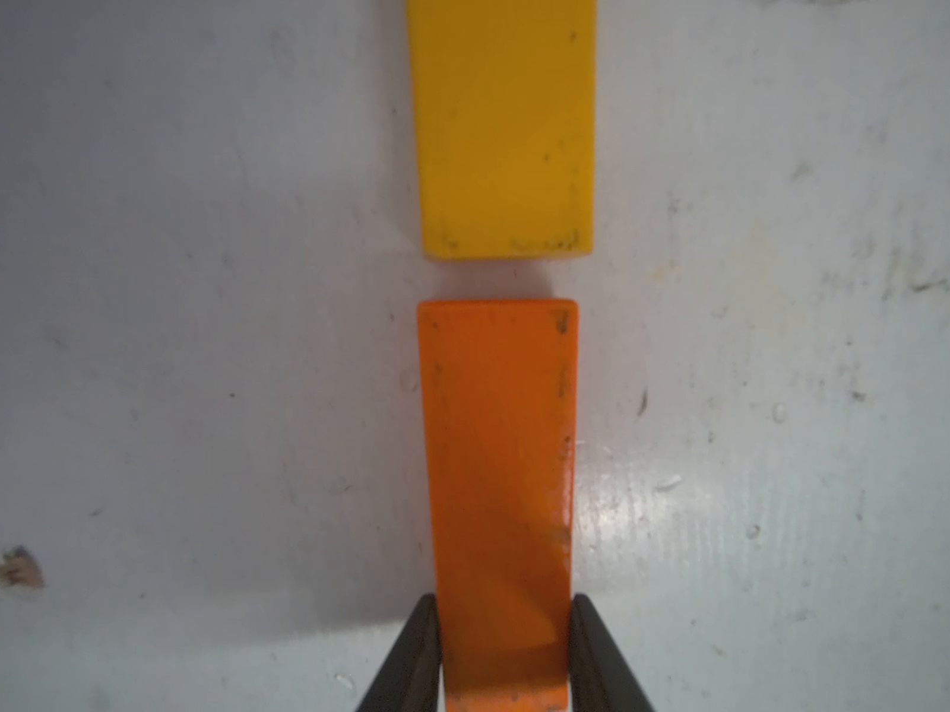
From the end effector fingertips to the yellow block near (504, 123) it is 94 millimeters.
From the lens, the orange block near (501, 461) is about 74 millimeters away.
The side offset from the fingertips to the orange block near (501, 461) works out to 4 millimeters to the right.
Measured in the wrist cam image, the orange block near (501, 461)'s vertical distance from the end effector's aim line is 42 millimeters up.
